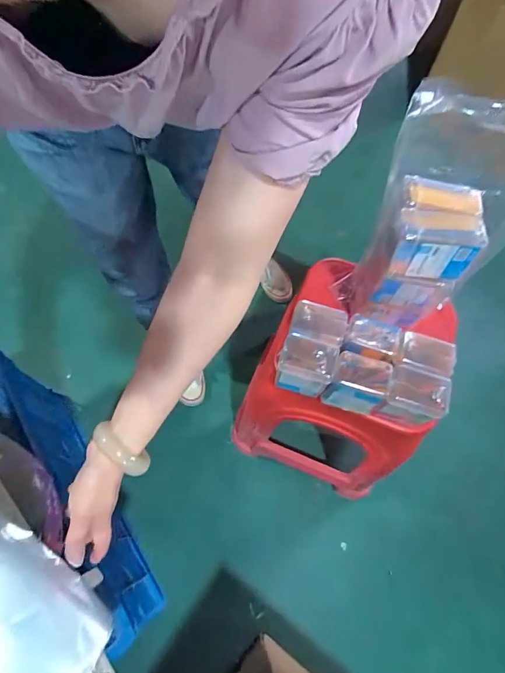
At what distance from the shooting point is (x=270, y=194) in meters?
0.288

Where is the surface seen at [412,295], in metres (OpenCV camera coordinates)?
(0.238, -0.061, 0.564)

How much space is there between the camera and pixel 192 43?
214mm

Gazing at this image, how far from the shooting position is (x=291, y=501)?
102.0 cm

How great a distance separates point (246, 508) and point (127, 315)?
755mm

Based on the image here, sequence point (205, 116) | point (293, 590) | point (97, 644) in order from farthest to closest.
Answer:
point (293, 590) → point (97, 644) → point (205, 116)

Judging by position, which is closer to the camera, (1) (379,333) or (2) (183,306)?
(2) (183,306)

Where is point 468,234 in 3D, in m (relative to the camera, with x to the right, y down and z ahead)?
(0.268, -0.127, 0.470)

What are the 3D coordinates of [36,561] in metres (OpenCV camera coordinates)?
(-0.246, 0.256, 0.430)

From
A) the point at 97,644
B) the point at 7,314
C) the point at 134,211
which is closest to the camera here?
the point at 97,644

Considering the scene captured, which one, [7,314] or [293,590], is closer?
[293,590]

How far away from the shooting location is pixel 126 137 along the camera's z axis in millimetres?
564

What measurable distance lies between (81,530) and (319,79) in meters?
0.448

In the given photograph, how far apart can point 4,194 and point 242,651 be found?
1531 millimetres

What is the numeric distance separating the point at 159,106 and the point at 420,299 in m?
0.452

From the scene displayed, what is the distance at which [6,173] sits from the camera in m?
1.320

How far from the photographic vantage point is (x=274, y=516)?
1005mm

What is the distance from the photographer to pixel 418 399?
20.42 inches

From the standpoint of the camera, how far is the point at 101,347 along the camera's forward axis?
3.961 feet

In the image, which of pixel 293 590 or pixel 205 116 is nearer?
pixel 205 116

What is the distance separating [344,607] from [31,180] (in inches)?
65.17

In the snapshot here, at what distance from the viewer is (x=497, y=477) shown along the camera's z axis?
1777 millimetres

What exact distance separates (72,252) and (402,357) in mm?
1216
